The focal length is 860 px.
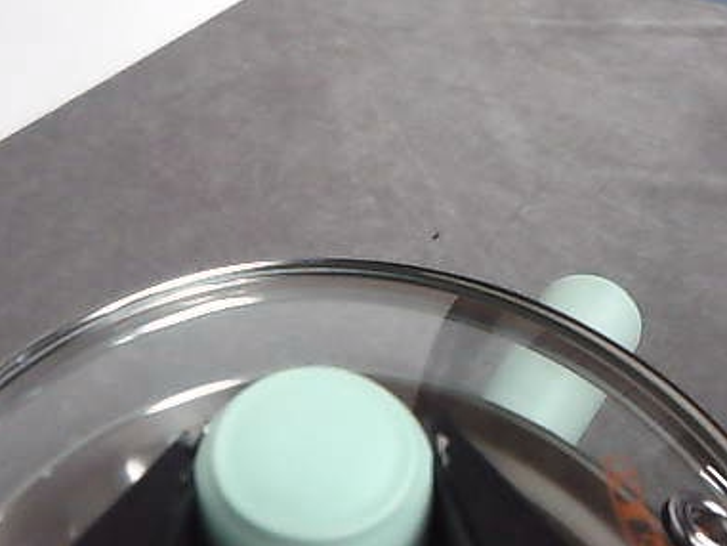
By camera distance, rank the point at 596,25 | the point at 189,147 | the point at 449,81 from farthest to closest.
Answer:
the point at 596,25
the point at 449,81
the point at 189,147

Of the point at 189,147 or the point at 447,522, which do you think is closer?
the point at 447,522

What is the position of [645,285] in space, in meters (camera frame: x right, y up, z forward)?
(0.143, -0.006, 0.451)

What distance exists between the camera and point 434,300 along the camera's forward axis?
194 millimetres

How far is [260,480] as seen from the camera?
0.348ft

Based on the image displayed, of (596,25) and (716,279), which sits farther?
(596,25)

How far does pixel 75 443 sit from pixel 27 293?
0.985 feet

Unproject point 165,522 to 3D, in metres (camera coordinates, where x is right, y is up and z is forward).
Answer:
(-0.021, -0.027, 0.093)

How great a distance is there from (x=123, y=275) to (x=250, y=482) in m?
0.366

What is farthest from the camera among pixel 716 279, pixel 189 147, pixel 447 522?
pixel 189 147

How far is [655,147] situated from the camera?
1.783 ft

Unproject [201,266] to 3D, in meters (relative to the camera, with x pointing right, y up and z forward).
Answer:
(-0.087, 0.004, 0.459)

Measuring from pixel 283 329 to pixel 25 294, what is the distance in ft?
0.976

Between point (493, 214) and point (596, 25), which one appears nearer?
point (493, 214)

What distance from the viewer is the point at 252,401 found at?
0.115 m

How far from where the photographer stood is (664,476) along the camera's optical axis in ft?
0.547

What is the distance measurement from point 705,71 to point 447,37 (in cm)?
18.3

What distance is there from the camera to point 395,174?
524 millimetres

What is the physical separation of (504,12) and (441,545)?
0.639 metres

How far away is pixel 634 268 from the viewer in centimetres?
46.0

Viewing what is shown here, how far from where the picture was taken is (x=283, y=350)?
0.605ft

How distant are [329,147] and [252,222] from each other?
87mm

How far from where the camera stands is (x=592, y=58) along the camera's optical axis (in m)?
0.633
